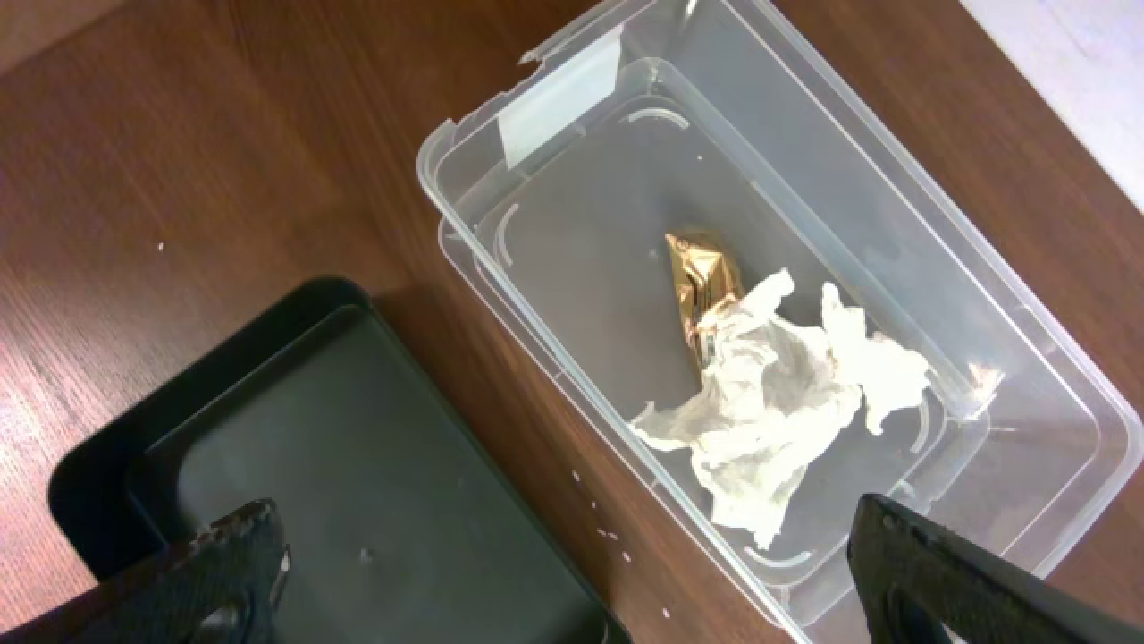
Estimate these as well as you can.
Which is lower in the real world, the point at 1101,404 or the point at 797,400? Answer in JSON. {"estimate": "point at 797,400"}
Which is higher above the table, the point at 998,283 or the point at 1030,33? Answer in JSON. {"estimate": "point at 998,283"}
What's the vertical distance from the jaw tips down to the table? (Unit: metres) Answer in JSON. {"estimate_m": 0.254}
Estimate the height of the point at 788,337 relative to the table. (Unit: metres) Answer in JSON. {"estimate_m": 0.035}
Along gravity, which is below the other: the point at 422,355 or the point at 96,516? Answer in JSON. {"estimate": "point at 422,355"}
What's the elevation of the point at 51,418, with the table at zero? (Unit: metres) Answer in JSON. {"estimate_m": 0.000}
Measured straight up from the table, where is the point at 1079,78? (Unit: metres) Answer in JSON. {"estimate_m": 0.030}
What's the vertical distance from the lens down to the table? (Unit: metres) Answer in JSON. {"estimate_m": 0.353}
